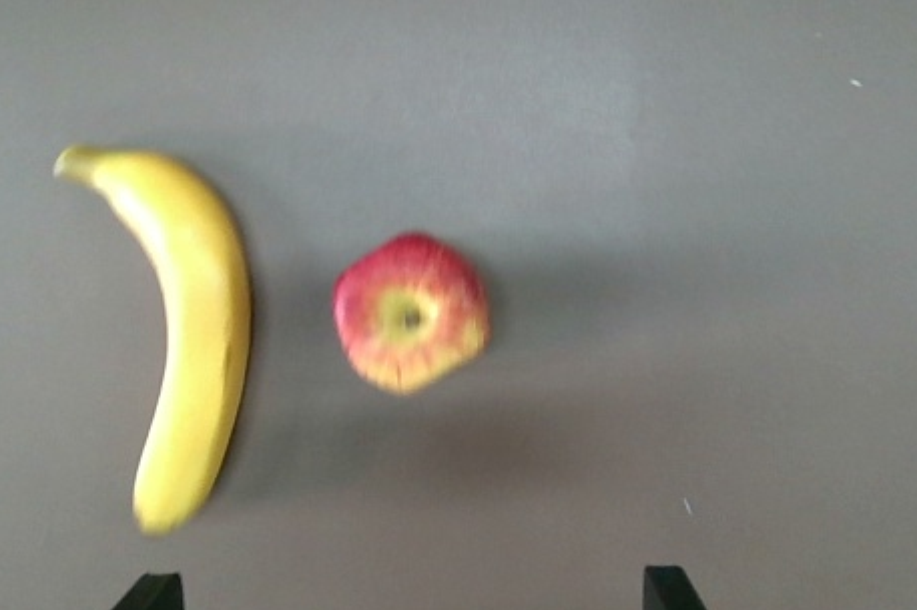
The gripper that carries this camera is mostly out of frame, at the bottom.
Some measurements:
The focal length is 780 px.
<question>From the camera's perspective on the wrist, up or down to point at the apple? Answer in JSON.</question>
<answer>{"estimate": "up"}</answer>
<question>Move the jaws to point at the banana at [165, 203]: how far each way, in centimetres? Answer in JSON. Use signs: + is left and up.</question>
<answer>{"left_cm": 12.7, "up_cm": 8.6}</answer>
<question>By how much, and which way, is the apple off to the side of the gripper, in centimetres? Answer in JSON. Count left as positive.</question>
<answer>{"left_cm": 1.6}</answer>
